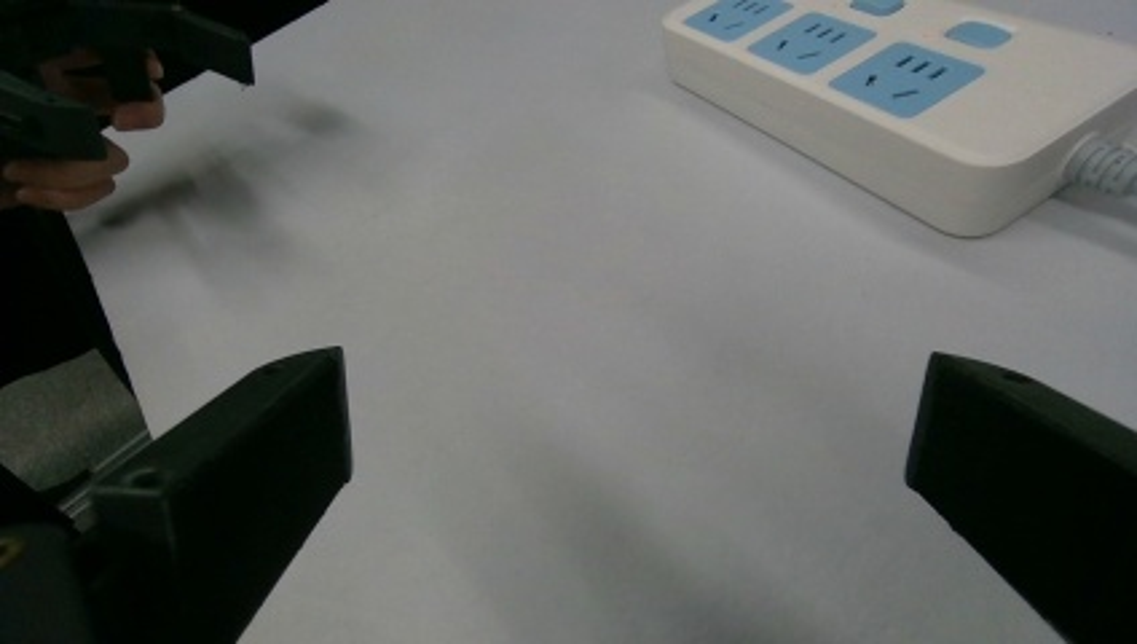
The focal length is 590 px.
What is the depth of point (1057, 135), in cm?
15.9
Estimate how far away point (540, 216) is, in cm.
24.5
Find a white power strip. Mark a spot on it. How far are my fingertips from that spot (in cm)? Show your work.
Where the fingertips would meet: at (613, 355), depth ≈ 11.2 cm
White power strip: at (945, 97), depth ≈ 17.9 cm
Forward = object depth − fingertip depth = 17.9 − 11.2 = 6.7 cm
Right of the fingertips ≈ 10.8 cm
Down from the fingertips ≈ -7.6 cm
Straight-line distance = √(forward² + right² + down²) = √(6.7² + 10.8² + (-7.6)²) = 14.8 cm
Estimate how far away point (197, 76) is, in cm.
51.3
